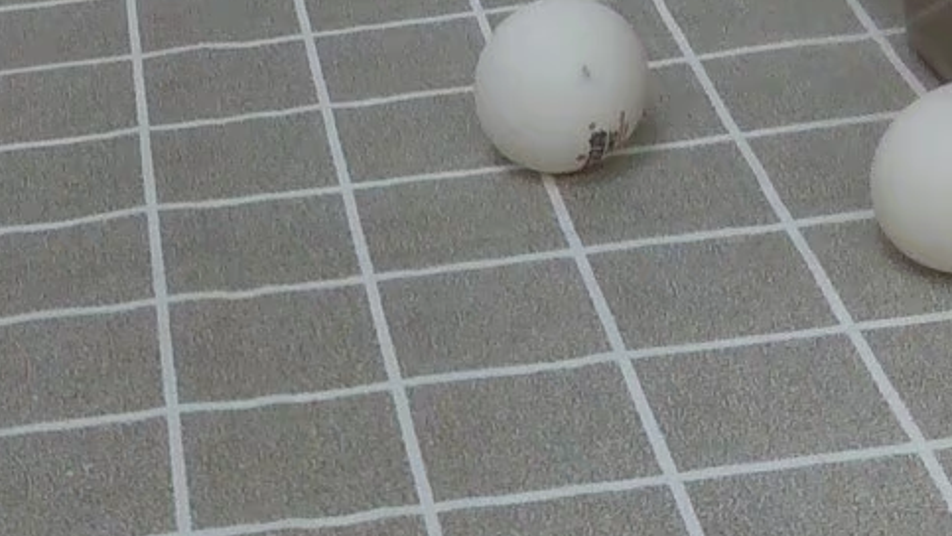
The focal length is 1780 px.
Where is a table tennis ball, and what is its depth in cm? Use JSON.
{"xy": [558, 64], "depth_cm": 40.9}
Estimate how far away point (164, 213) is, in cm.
42.8
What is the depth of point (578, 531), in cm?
33.4
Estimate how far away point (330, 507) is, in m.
0.344
